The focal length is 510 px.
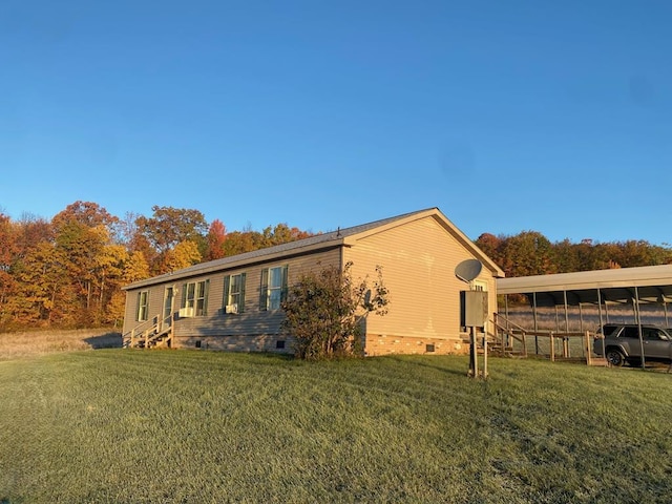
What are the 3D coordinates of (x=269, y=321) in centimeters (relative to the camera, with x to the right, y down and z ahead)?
(-224, 235, 1706)

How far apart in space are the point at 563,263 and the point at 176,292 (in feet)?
114

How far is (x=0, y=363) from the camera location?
56.7 ft

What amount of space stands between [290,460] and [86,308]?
149ft

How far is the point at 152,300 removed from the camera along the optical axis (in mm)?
25641

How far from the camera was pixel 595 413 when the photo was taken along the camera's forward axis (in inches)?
279

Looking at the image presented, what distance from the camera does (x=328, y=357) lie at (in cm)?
1290

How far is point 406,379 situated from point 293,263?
7.88 m

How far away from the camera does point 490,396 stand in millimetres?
8023

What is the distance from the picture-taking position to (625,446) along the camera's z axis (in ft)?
18.9

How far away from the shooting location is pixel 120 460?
5.63 meters

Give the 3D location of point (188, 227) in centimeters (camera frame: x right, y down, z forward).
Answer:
(-1561, -261, 5369)

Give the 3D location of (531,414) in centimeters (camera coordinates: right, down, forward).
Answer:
(269, 223, 698)

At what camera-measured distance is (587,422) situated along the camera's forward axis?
6.65 metres

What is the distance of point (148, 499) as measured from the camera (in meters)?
4.54

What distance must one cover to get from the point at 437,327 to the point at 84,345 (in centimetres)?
2232

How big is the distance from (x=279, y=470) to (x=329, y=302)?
26.2ft

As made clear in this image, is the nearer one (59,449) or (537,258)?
(59,449)

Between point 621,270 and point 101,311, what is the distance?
40.9m

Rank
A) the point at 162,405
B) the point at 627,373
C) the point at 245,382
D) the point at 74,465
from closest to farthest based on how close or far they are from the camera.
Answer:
the point at 74,465, the point at 162,405, the point at 245,382, the point at 627,373

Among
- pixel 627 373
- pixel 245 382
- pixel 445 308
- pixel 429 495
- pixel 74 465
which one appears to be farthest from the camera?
pixel 445 308

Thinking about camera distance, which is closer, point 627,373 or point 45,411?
point 45,411

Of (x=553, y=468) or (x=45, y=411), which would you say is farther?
(x=45, y=411)
